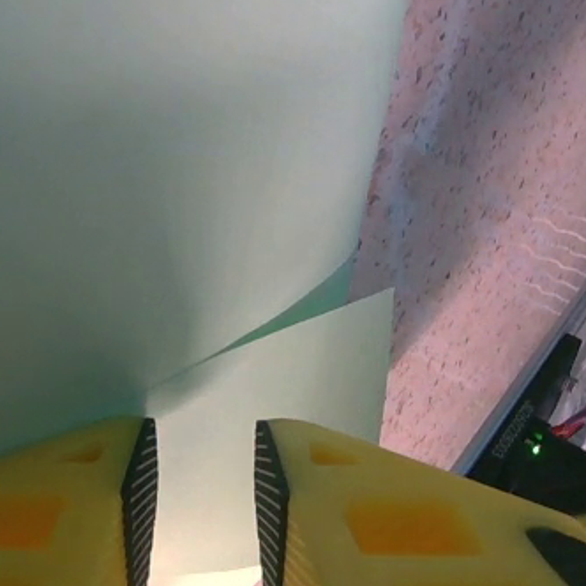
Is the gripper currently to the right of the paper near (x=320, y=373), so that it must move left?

Nope.

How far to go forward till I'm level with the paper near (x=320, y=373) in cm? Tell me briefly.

4 centimeters forward.

